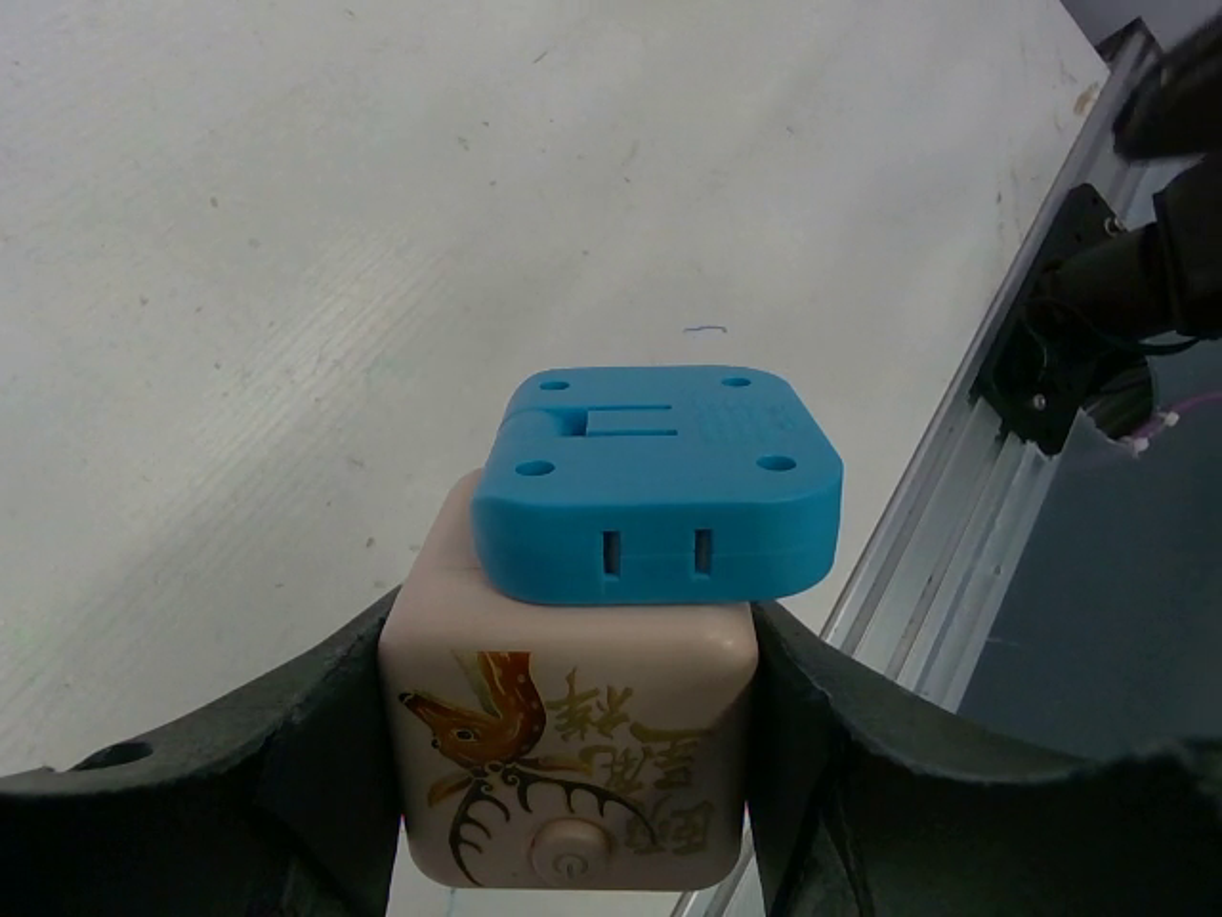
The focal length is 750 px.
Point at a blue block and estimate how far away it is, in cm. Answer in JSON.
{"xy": [642, 486], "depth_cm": 10.4}
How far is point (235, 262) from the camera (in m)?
0.265
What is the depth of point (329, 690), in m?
0.091
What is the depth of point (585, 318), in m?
0.325
